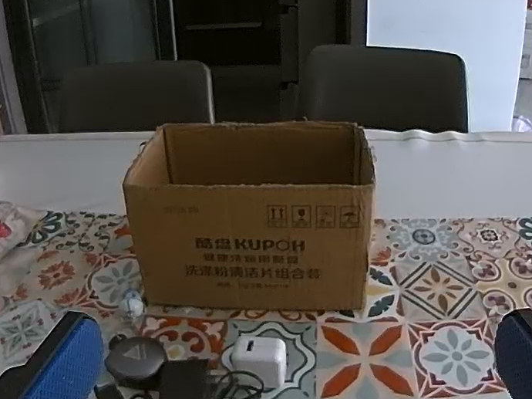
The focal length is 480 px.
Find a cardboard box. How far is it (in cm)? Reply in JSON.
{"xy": [244, 216], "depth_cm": 42.2}
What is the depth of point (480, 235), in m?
0.595
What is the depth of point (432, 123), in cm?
102.4
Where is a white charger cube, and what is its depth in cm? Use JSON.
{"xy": [261, 355], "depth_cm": 38.2}
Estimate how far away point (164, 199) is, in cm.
41.8
